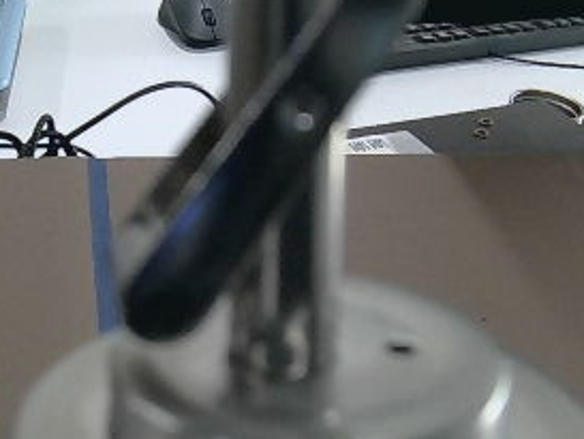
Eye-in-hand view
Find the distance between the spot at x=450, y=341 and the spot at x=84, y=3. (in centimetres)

Approx. 91.4 cm.

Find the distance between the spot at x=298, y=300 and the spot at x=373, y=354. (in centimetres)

Approx. 2.2 cm.

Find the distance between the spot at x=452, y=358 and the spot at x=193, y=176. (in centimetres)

Approx. 5.9 cm.

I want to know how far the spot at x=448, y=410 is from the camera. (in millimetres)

Approx. 170 mm.

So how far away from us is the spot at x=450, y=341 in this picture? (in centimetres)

Approx. 19.0 cm.

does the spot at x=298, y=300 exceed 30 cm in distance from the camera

No.

